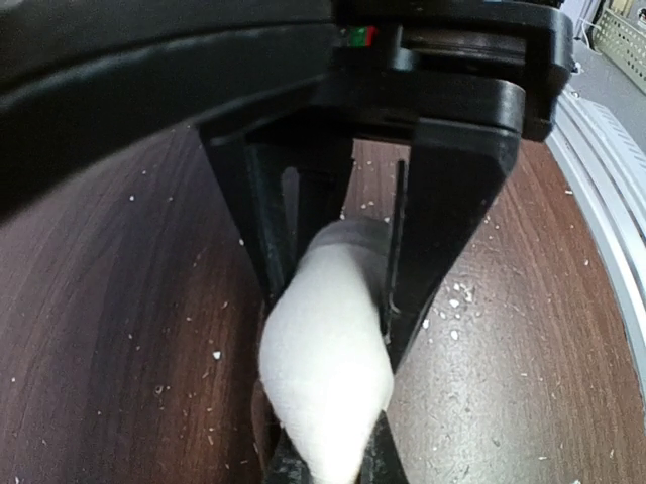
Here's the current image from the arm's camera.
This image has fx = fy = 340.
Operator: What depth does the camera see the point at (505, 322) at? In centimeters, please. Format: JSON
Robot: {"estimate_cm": 13.3}
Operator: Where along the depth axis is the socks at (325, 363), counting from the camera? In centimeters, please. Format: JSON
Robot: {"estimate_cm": 7.6}
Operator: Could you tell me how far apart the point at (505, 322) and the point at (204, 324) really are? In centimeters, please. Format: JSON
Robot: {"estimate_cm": 12.8}
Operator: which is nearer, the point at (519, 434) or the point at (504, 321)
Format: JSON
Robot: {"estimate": "point at (519, 434)"}
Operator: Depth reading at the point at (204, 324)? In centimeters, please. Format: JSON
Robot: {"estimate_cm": 12.9}
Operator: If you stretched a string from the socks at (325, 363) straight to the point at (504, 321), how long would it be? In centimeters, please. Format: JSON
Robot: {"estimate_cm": 9.6}
